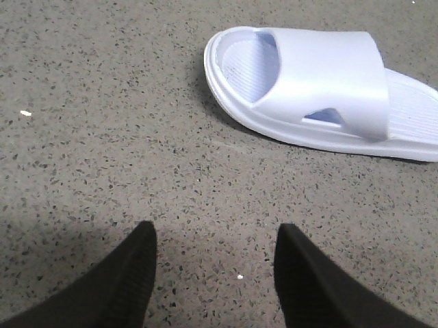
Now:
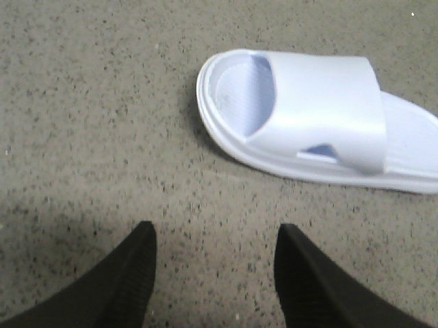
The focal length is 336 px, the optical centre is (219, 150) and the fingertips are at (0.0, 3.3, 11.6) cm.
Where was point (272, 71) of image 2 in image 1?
[277, 44]
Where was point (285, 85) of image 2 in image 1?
[290, 55]
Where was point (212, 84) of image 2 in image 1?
[219, 55]
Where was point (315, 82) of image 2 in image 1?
[319, 52]
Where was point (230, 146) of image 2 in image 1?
[237, 112]
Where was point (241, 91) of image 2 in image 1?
[247, 64]
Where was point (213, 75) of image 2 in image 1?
[219, 47]
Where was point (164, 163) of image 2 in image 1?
[174, 129]
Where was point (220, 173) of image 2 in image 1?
[228, 140]
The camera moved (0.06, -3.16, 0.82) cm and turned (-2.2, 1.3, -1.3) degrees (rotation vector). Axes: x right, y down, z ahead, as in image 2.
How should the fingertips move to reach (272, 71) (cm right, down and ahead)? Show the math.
Match in image 1: (277, 44)
Lens distortion: small
Corrected for the turn = (277, 44) rotated by (2.2, -1.3, 1.3) degrees = (272, 31)
Disparity in y = 31 - 71 = -40 px
Pixels from centre = 31 - 150 = -119 px
Depth = (focal length · move down - pixels from centre · move ahead) / disparity = (336 · (-3.16) - (-119) · 0.82) / (-40) = (-1061.76 - (-97.58)) / (-40) = -964.18 / (-40) = 24.1 cm
Right of the camera = (x - centre x) · depth / focal length = (272 - 219) · 24.1 / 336 = 3.8 cm
Down from the camera = (y - centre y) · depth / focal length = (71 - 150) · 24.1 / 336 = -5.7 cm
Offset = (right, down, depth) - fingertips = (3.8, -5.7, 24.1) - (0.0, 3.3, 11.6) = (3.8, -9.0, 12.5) cm
Between the fingers? no
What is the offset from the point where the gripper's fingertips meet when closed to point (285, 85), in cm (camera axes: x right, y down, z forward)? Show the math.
Match in image 1: (290, 55)
Lens distortion: small
Corrected for the turn = (290, 55) rotated by (2.2, -1.3, 1.3) degrees = (285, 43)
Disparity in y = 43 - 85 = -42 px
Pixels from centre = 43 - 150 = -107 px
Depth = (focal length · move down - pixels from centre · move ahead) / disparity = (336 · (-3.16) - (-107) · 0.82) / (-42) = (-1061.76 - (-87.74)) / (-42) = -974.02 / (-42) = 23.2 cm
Right of the camera = (x - centre x) · depth / focal length = (285 - 219) · 23.2 / 336 = 4.6 cm
Down from the camera = (y - centre y) · depth / focal length = (85 - 150) · 23.2 / 336 = -4.5 cm
Offset = (right, down, depth) - fingertips = (4.6, -4.5, 23.2) - (0.0, 3.3, 11.6) = (4.6, -7.8, 11.6) cm
Between the fingers? no
